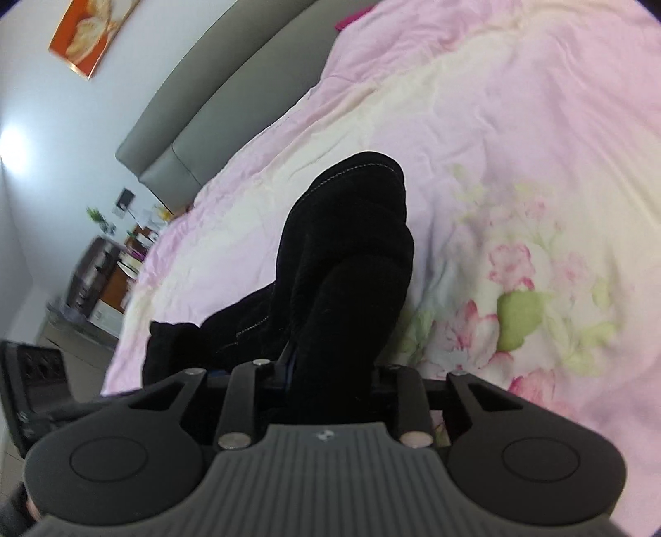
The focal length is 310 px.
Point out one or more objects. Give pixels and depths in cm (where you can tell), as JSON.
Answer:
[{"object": "pants", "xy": [351, 247]}, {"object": "cluttered shelf", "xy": [108, 264], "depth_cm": 165.8}, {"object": "bedspread", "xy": [516, 165], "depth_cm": 21.9}]

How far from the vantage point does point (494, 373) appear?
15.8 cm

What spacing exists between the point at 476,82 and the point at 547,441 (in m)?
0.438

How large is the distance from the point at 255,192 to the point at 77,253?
7.132ft

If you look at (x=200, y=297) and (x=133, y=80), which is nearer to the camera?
(x=200, y=297)

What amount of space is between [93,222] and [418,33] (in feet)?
6.993

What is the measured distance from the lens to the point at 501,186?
223 mm

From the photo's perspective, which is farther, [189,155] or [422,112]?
[189,155]

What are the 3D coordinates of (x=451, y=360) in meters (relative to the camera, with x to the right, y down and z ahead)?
(0.079, 0.054, 0.183)

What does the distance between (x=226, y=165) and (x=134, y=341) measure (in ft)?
2.334

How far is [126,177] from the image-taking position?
1.412 m

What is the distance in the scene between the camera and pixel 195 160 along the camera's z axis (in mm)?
1169

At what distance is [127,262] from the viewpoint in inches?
59.52

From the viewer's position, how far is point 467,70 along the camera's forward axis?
0.353 metres

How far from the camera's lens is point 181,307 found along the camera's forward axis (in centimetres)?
63.2

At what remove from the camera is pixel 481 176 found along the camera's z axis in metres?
0.248

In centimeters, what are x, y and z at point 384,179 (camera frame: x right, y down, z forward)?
(3.0, -5.4, 16.2)

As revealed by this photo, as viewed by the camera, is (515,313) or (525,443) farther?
(515,313)
